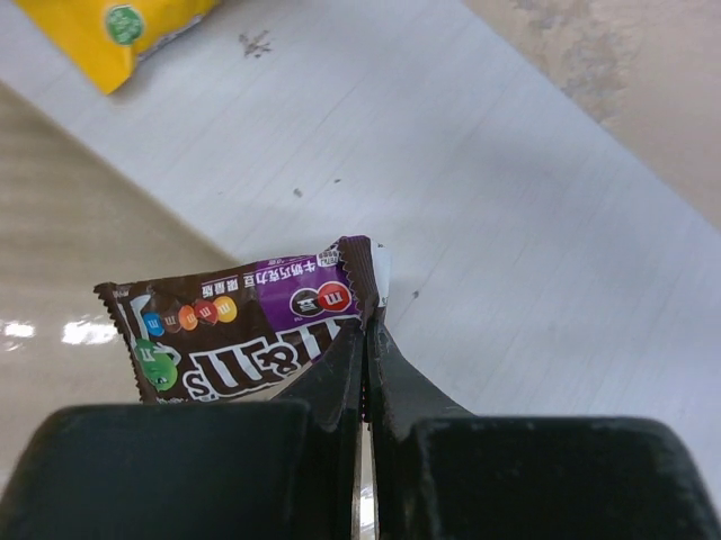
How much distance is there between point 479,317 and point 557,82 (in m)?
0.233

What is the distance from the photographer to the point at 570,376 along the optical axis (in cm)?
23.0

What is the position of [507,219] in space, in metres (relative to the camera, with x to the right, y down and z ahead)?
(0.074, -0.030, 0.236)

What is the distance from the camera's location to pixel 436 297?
0.715ft

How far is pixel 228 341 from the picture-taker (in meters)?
0.150

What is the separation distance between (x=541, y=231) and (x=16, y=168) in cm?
28.5

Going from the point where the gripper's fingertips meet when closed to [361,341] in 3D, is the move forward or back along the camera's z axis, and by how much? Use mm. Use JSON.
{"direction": "back", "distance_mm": 28}

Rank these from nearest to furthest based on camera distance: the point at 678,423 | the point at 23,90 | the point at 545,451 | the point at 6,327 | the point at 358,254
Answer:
the point at 545,451 < the point at 358,254 < the point at 23,90 < the point at 6,327 < the point at 678,423

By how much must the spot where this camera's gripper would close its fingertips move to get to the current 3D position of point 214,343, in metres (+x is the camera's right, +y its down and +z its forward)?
(-0.052, 0.005, 0.002)

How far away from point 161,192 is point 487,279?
159mm

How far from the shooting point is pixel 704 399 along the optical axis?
251 mm

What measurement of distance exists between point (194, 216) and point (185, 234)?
6.5cm

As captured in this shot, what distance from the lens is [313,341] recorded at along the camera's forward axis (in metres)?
0.149

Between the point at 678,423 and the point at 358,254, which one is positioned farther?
the point at 678,423

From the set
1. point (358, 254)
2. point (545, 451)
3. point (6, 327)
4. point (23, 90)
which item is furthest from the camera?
point (6, 327)

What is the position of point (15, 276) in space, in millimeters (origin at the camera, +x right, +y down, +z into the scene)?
(-184, 0, 227)

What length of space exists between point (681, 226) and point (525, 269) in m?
0.118

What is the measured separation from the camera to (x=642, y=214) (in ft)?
0.861

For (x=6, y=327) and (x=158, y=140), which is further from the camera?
(x=6, y=327)

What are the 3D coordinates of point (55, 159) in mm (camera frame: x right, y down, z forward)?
(-173, -65, 241)

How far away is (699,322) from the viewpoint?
26.0 cm

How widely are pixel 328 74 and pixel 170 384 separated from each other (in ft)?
0.536

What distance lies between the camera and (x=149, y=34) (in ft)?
0.613

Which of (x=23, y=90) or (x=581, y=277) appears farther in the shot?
(x=581, y=277)

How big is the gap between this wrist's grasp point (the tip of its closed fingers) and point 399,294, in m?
0.066

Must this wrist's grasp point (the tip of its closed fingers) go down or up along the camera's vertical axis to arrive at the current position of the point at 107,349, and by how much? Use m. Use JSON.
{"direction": "down", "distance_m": 0.020}

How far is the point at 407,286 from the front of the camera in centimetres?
21.5
